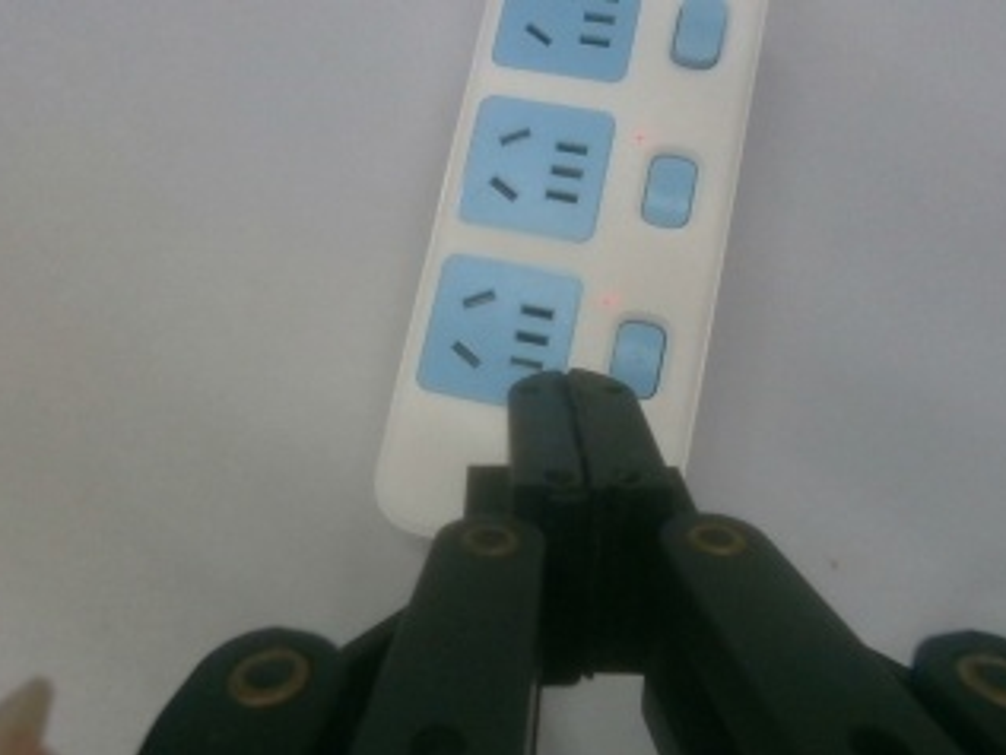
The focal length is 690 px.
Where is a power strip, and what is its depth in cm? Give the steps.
Pixel: (591, 182)
Edges: (432, 238), (717, 289)
Size in pixels = √((717 - 432)² + (289 - 238)²) = 290 px
True size ≈ 6.9 cm
Depth = focal length · true size / size in pixels = 690 · 6.9 / 290 = 16.4 cm
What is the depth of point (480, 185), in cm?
16.9
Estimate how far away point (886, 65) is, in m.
0.195
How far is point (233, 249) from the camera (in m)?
0.203
